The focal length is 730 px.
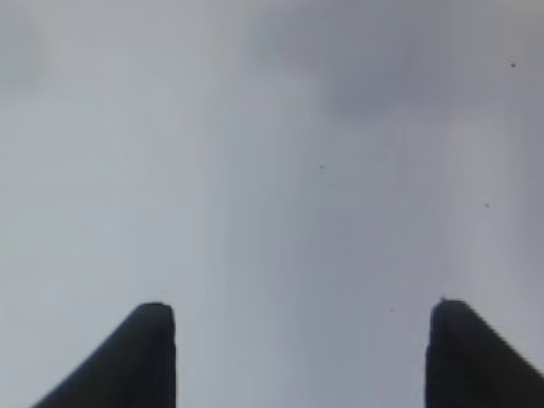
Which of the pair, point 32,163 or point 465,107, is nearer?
point 32,163

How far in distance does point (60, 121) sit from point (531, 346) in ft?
0.72

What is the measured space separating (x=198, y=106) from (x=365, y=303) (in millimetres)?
107

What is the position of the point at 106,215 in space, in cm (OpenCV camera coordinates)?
(-6.5, 0.4, 29.1)

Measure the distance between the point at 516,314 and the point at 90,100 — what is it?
0.20 metres

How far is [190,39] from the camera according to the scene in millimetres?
291

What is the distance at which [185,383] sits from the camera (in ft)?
0.98

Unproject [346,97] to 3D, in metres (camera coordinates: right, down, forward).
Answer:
(0.031, -0.044, 0.301)

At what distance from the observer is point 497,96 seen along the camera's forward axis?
0.31 metres

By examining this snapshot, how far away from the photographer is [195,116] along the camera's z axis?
0.29 meters

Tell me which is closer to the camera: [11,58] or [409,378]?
[11,58]

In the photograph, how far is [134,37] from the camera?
0.943 ft

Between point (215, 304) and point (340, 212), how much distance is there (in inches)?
2.50

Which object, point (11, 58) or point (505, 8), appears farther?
point (505, 8)

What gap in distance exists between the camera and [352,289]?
0.31 m

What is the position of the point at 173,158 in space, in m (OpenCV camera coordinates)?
(-0.039, -0.018, 0.293)

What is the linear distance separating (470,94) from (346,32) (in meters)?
0.06

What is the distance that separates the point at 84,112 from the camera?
0.29 m

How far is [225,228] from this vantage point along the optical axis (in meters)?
0.30

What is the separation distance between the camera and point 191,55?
29.1 centimetres

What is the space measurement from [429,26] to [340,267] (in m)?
0.11
